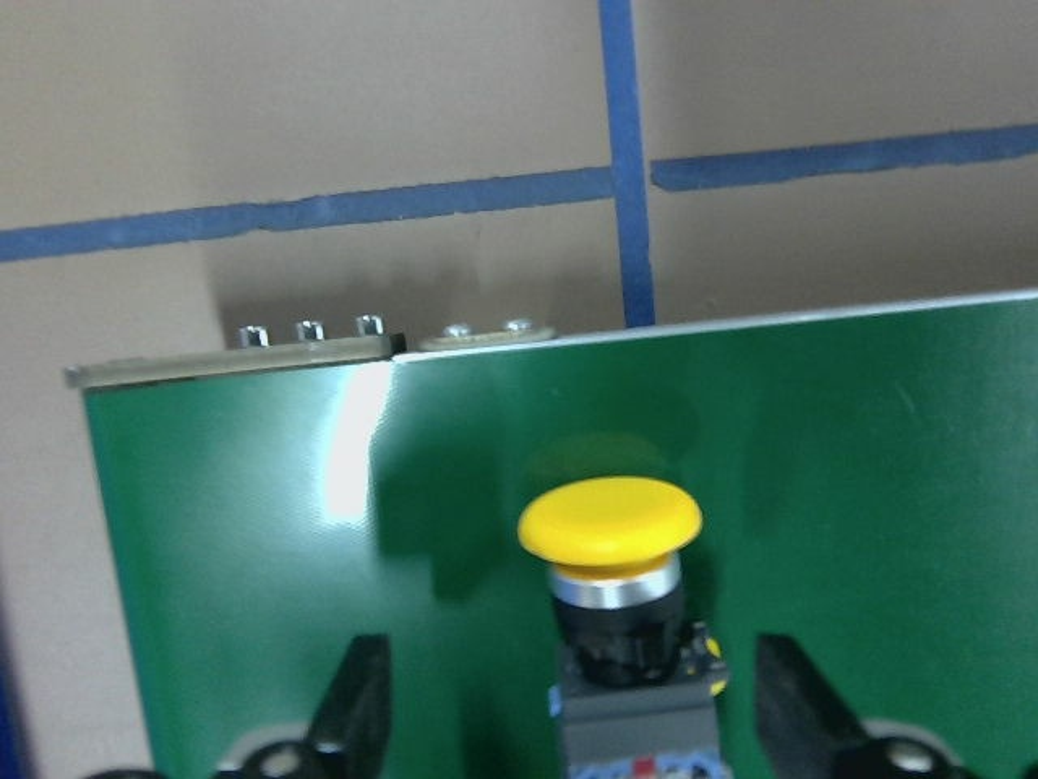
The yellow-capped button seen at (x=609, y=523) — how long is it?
4.3 centimetres

